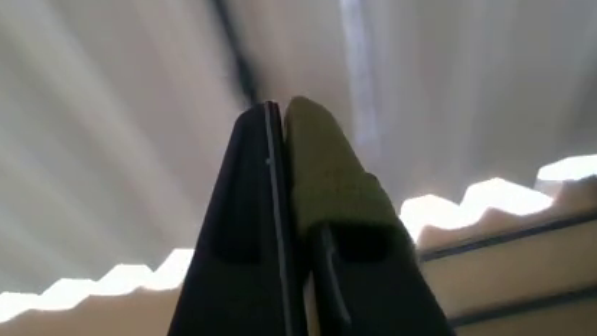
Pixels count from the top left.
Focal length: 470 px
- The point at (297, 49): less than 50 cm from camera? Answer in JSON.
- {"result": false}
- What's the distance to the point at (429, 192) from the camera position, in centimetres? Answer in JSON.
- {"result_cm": 121.5}
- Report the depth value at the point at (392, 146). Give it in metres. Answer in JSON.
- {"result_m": 1.017}
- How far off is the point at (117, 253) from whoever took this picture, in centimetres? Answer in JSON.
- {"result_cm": 125.5}
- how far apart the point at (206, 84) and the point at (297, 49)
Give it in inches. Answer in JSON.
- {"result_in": 6.7}
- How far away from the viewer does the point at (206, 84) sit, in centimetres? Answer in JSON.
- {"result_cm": 81.2}
